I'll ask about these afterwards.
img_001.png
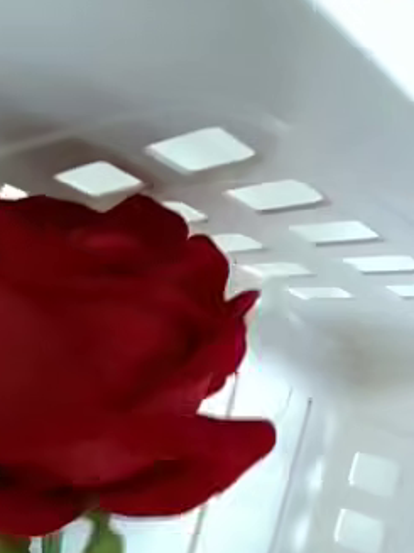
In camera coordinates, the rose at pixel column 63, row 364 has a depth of 14 centimeters.
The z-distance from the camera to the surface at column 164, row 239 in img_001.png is 16 centimeters.
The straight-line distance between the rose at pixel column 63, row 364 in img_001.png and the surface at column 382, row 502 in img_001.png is 20 centimeters.
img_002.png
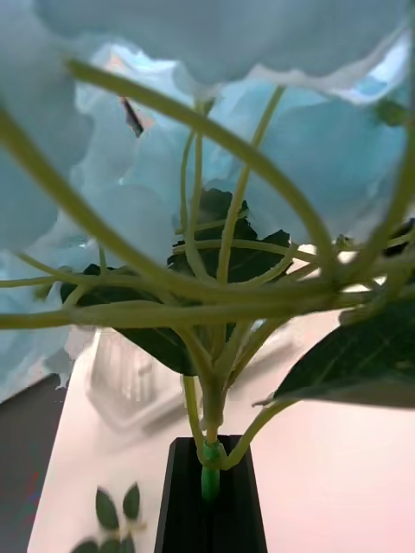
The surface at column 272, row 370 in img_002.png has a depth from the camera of 55 centimeters.
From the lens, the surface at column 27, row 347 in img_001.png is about 14 centimeters away.
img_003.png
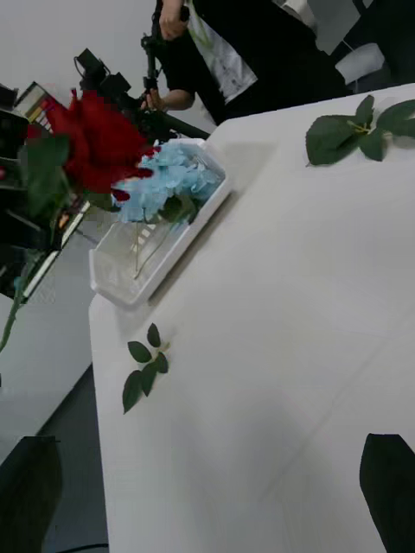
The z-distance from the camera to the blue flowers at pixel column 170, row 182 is 69 centimeters.
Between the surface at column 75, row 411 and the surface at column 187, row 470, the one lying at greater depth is the surface at column 75, row 411.
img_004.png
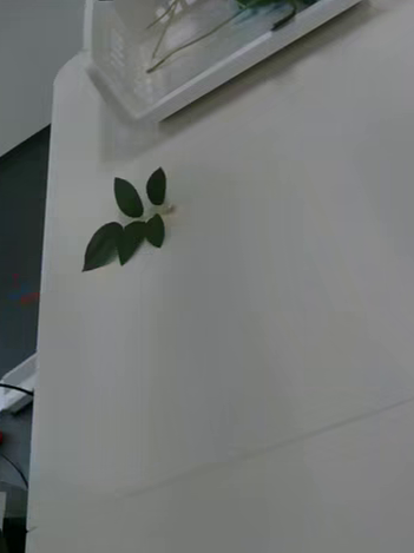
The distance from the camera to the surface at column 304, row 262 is 42 centimeters.
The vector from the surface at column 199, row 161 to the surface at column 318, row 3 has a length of 22 centimeters.
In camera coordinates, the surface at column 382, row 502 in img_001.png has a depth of 28 centimeters.
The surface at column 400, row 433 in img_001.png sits 29 centimeters from the camera.
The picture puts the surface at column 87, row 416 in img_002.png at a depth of 70 centimeters.
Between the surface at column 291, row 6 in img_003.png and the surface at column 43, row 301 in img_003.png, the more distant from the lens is the surface at column 43, row 301 in img_003.png.
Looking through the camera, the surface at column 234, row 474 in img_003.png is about 34 centimeters away.
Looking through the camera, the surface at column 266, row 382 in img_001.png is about 28 centimeters away.
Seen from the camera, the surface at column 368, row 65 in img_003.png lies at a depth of 191 centimeters.
